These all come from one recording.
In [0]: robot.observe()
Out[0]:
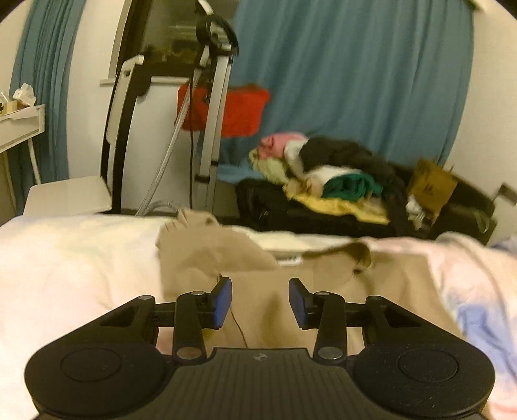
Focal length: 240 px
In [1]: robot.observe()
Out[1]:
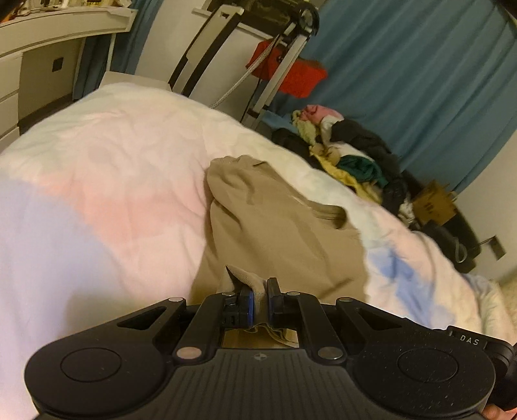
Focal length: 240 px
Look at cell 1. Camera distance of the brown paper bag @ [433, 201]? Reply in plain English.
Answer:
The camera is separated from the brown paper bag @ [433, 201] by 57in.
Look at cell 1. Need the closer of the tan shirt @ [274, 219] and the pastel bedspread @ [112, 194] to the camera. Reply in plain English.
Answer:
Of the tan shirt @ [274, 219] and the pastel bedspread @ [112, 194], the one in front from the camera's view is the pastel bedspread.
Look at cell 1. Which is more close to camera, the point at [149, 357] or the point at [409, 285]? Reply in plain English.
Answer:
Weighing the point at [149, 357] against the point at [409, 285] for camera distance, the nearer is the point at [149, 357].
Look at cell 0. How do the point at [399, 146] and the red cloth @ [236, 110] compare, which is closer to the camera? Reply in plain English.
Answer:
Of the point at [399, 146] and the red cloth @ [236, 110], nearest the camera position is the red cloth @ [236, 110].
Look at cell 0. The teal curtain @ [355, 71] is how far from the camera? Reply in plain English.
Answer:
The distance from the camera to the teal curtain @ [355, 71] is 41in.
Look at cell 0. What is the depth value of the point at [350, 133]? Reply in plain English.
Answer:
The point at [350, 133] lies at roughly 49in from the camera.
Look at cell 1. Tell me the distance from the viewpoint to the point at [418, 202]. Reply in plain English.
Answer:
In camera coordinates, the point at [418, 202] has a depth of 60in.
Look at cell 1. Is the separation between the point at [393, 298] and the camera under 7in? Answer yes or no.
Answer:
no
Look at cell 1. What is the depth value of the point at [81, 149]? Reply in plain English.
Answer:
The depth of the point at [81, 149] is 9in.
